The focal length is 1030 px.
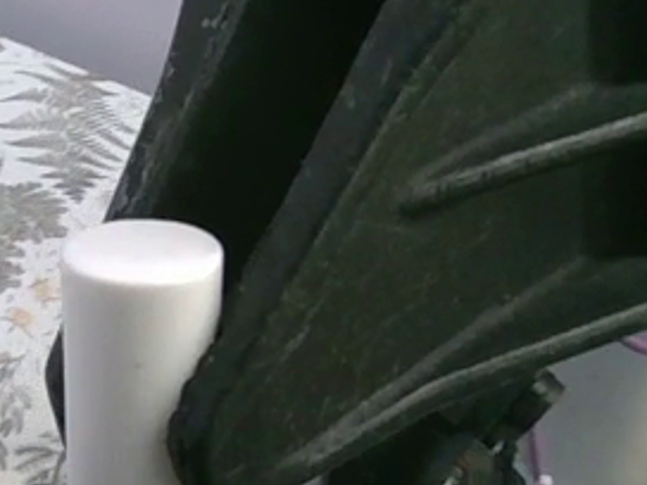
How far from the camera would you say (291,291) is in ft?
0.31

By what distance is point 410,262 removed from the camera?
0.335 feet

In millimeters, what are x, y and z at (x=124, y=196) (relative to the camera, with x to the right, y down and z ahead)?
(-23, -5, 116)

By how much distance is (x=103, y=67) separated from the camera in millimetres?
825

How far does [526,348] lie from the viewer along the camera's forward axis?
4.60 inches

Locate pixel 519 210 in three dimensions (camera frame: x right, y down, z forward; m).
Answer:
(0.020, -0.003, 0.113)

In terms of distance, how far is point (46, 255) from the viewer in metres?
0.62

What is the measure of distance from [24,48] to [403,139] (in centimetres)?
73.0

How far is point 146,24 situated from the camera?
2.636 feet

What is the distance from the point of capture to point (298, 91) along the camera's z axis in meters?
0.13

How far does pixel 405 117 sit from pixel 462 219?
1.4 cm

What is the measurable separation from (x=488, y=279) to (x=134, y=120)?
67.9cm

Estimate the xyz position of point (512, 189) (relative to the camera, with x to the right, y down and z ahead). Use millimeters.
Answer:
(19, -5, 111)

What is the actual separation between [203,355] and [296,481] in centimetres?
1.6

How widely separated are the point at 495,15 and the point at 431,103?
1.1cm

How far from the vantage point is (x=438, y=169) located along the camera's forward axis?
0.334 feet

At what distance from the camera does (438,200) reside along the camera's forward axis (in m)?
0.10
